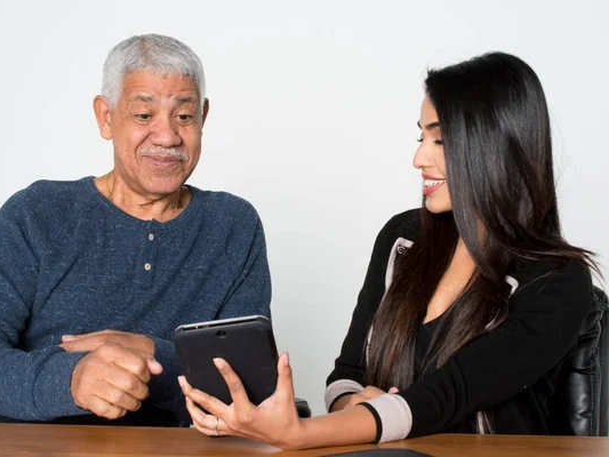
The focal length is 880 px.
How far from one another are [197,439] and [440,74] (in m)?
1.16

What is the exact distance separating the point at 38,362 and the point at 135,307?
504mm

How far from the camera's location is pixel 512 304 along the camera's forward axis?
7.46 ft

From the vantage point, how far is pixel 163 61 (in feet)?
8.47

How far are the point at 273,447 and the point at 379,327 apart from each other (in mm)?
719

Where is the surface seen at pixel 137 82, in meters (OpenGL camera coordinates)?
(-0.49, 0.43, -2.60)

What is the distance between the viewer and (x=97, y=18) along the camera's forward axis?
13.9 ft

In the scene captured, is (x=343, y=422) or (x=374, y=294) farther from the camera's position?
(x=374, y=294)

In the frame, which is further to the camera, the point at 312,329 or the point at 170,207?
the point at 312,329

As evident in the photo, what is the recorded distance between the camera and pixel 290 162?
4117 mm

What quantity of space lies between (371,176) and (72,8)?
1.66 metres

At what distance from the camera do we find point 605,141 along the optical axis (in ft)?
13.0

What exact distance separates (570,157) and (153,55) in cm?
211

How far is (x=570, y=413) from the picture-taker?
2310 mm

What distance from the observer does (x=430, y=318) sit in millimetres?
2454

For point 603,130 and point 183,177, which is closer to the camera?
point 183,177

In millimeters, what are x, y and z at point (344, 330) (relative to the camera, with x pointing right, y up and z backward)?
(192, -490, -4229)

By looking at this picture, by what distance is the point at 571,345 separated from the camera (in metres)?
2.23

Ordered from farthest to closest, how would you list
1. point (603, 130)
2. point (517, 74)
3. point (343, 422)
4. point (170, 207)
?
1. point (603, 130)
2. point (170, 207)
3. point (517, 74)
4. point (343, 422)

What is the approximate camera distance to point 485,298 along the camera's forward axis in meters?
2.30

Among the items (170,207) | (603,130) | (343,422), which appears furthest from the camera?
(603,130)

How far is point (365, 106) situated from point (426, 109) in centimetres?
176

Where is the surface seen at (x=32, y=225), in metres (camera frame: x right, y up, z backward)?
(-0.78, 0.01, -2.51)
